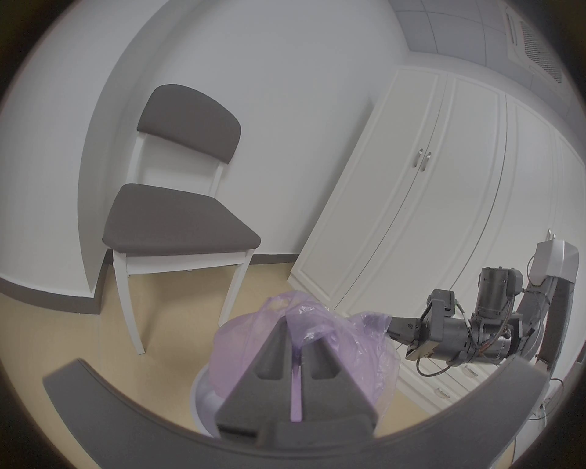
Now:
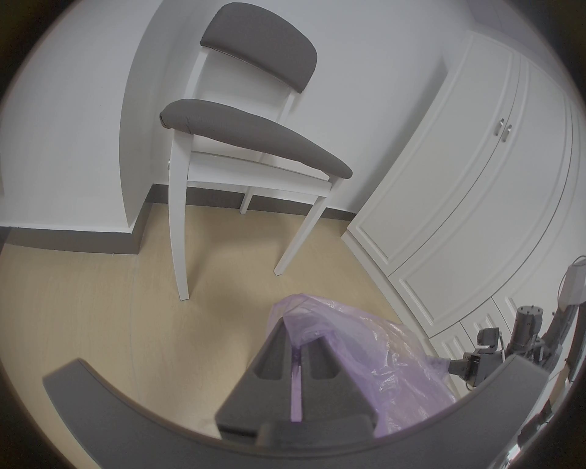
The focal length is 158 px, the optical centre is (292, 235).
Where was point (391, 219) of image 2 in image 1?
[326, 259]
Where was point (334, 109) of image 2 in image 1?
[263, 170]
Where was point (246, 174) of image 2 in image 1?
[167, 263]
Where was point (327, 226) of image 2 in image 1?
[273, 271]
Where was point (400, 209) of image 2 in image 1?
[333, 249]
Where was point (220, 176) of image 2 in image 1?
[148, 268]
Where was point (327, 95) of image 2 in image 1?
[254, 159]
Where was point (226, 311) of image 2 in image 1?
[177, 362]
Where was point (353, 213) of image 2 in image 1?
[296, 255]
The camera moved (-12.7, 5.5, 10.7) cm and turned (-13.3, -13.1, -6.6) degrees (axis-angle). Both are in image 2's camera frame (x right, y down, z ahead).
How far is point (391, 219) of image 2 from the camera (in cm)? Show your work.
Same point in image 1: (326, 259)
Lens distortion: too large to triangulate
Estimated depth ≈ 75.8 cm
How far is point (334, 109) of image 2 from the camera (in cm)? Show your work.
Same point in image 1: (263, 170)
Lens distortion: too large to triangulate
Estimated depth ≈ 59.6 cm
